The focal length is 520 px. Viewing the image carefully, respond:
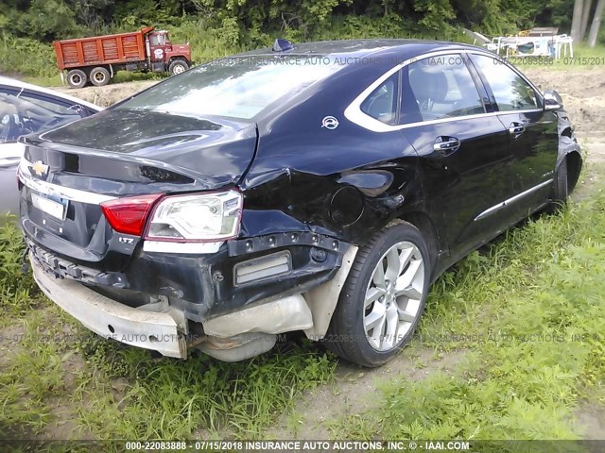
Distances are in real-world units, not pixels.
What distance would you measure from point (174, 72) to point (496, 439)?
1593 centimetres

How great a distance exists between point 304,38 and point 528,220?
732 inches

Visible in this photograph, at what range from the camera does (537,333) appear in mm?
2904

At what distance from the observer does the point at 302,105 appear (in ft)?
8.17

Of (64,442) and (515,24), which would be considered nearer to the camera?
(64,442)

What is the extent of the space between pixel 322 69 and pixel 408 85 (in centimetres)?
54

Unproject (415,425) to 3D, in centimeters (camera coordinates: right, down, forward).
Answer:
(49, 86, 226)

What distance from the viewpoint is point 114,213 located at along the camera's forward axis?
2053mm

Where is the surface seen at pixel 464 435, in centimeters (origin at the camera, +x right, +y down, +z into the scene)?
(70, 90, 226)

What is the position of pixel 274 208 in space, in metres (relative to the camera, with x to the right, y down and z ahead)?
(-0.12, -0.08, 2.18)

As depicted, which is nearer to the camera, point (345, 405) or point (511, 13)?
point (345, 405)

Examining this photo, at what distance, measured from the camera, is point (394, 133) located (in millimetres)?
2771

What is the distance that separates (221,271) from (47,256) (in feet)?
3.06

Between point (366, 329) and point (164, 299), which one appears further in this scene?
point (366, 329)

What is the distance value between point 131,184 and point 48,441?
1.32 meters

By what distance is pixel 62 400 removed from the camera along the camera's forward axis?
2705 mm

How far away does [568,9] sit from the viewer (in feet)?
100

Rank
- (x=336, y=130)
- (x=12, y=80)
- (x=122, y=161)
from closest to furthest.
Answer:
(x=122, y=161) < (x=336, y=130) < (x=12, y=80)

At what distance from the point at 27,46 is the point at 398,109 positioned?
20.5m

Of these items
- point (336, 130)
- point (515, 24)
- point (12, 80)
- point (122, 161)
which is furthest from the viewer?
point (515, 24)

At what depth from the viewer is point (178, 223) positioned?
79.1 inches

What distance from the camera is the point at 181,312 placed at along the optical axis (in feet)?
6.97

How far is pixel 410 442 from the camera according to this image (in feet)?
7.30
